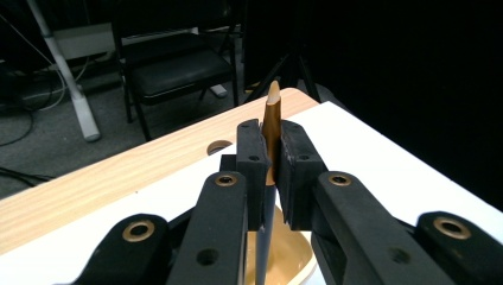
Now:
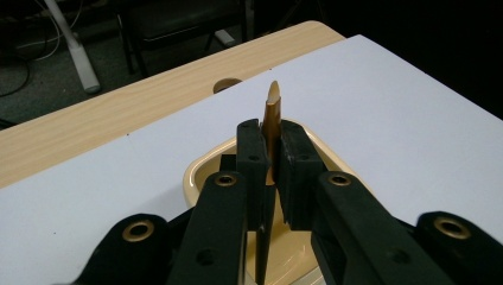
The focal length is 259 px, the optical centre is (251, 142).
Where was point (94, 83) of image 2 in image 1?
[94, 132]
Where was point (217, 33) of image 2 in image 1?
[211, 87]
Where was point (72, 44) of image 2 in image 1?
[76, 96]
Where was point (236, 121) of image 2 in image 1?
hidden
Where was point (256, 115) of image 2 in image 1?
hidden
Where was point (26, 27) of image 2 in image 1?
[34, 80]
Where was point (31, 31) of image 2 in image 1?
[38, 84]
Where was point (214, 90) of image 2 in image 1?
[208, 152]
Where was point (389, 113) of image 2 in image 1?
[352, 169]
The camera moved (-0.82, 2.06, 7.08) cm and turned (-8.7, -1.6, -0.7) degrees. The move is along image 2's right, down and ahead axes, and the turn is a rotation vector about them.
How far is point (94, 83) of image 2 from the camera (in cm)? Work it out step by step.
Match in image 1: (94, 132)
Lens distortion: small
Corrected for the turn = (94, 132) rotated by (8.7, 1.6, 0.7) degrees = (101, 91)
Parallax in y = 91 − 83 = 8 px, too small to triangulate
Estimated depth ≈ 117.5 cm
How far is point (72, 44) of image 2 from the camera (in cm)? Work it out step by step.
Match in image 1: (76, 96)
Lens distortion: small
Corrected for the turn = (76, 96) rotated by (8.7, 1.6, 0.7) degrees = (80, 53)
Parallax in y = 53 − 44 = 9 px, too small to triangulate
Estimated depth ≈ 129.2 cm
